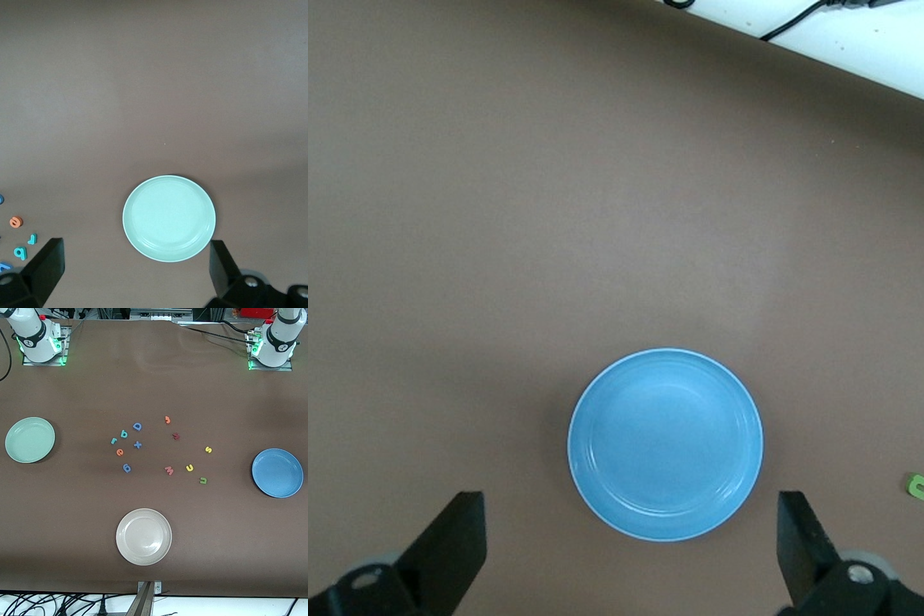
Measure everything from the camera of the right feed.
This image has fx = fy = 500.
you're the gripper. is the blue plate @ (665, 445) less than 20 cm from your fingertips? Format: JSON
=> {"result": false}
